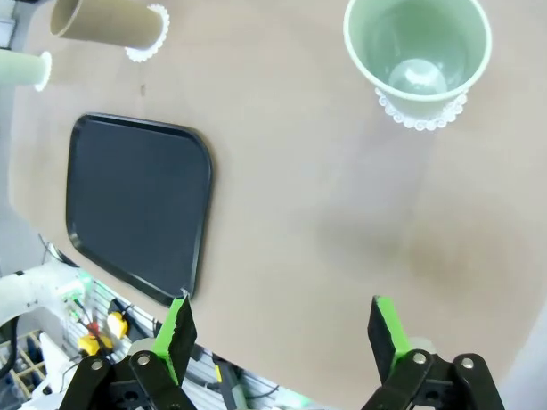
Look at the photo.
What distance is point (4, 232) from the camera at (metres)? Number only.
2.744
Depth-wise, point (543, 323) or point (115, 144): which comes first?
point (543, 323)
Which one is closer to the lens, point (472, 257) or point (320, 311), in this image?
point (472, 257)
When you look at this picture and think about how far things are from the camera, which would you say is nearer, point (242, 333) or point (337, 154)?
point (337, 154)
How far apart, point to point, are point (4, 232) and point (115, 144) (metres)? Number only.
3.630
